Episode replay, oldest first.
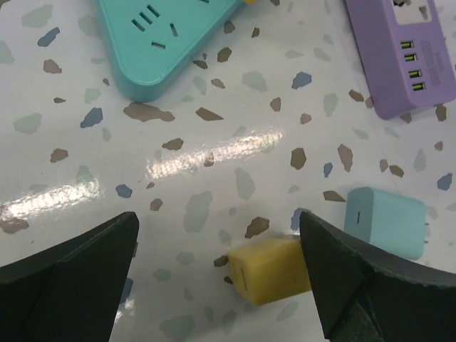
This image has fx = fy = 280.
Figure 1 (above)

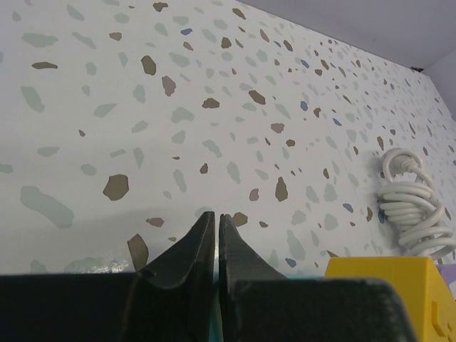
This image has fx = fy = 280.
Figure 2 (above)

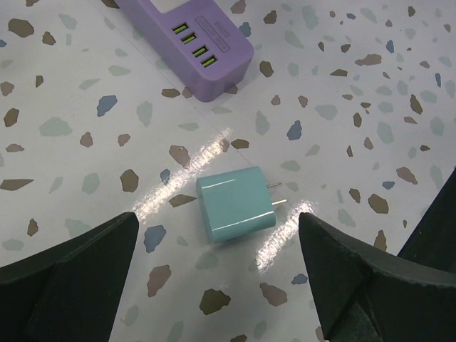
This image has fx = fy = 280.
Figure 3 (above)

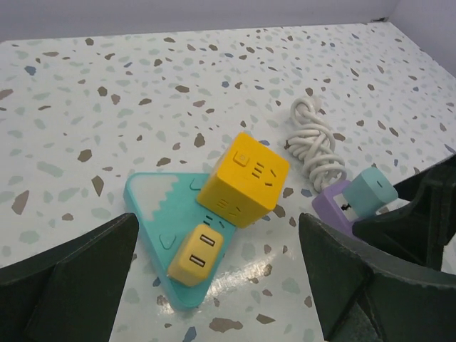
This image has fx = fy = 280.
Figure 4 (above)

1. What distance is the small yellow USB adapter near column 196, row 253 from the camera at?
approximately 208 millimetres
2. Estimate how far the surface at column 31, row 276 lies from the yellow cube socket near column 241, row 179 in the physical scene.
approximately 177 millimetres
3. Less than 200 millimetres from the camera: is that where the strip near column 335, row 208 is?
no
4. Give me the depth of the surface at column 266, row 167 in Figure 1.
approximately 190 millimetres
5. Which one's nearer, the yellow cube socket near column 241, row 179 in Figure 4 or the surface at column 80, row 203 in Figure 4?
the yellow cube socket near column 241, row 179 in Figure 4
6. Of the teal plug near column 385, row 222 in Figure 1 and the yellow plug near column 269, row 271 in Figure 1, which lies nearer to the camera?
the yellow plug
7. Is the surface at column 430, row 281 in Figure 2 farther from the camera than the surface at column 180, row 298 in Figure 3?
no
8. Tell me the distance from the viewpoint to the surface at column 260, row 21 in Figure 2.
approximately 355 millimetres
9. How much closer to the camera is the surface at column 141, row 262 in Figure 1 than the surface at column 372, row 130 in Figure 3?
78 millimetres
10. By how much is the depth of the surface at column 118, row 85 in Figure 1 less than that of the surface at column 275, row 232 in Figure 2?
58 millimetres
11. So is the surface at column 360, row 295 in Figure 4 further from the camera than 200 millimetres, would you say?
no
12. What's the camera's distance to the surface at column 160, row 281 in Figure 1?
approximately 163 millimetres
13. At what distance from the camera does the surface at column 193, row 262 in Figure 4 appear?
approximately 205 millimetres
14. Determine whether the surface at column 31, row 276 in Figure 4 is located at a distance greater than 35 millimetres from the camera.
yes
